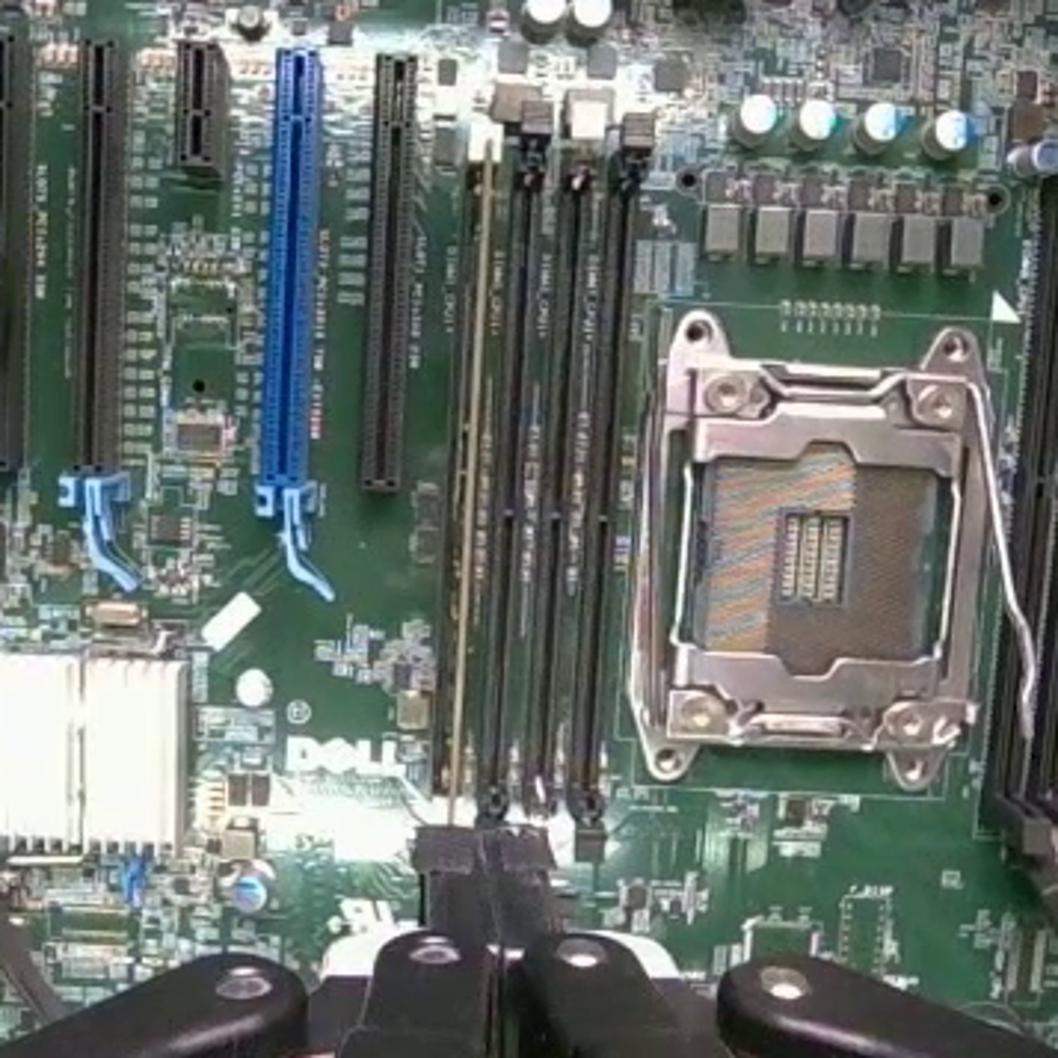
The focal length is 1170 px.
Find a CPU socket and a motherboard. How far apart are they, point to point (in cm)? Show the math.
CPU socket: at (816, 499), depth ≈ 25.3 cm
Motherboard: at (585, 306), depth ≈ 25.1 cm
Offset in the image plane ≈ 6.5 cm
Depth offset = 25.3 - 25.1 = 0.2 cm
Straight-line distance = sqrt(offset in the image plane^2 + depth offset^2) = sqrt(6.5^2 + 0.2^2) = 6.5 cm
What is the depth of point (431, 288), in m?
0.251
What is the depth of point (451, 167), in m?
0.248
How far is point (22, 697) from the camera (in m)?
0.249
